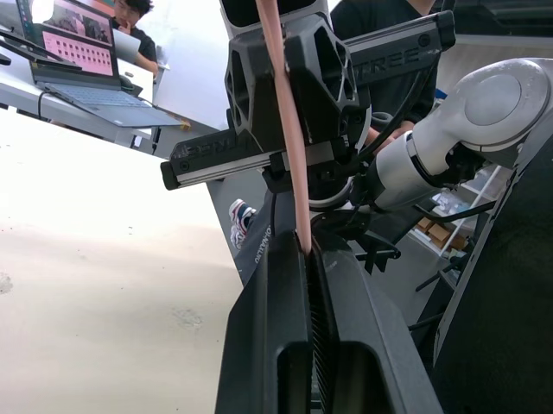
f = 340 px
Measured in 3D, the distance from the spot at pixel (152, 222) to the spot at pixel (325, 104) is 373mm.
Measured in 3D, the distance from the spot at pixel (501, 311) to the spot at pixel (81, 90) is 1001mm.
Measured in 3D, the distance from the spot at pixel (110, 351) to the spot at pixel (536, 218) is 285mm.
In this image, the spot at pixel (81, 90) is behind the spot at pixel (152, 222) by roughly 459mm.
